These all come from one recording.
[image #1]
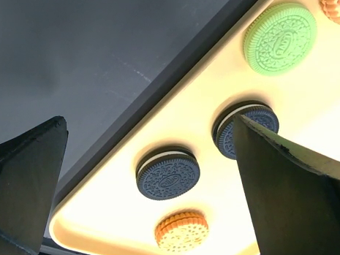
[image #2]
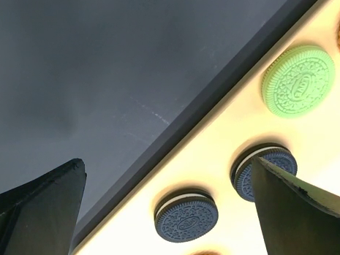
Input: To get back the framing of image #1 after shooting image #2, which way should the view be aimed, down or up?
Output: down
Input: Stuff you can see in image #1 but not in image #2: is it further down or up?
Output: down
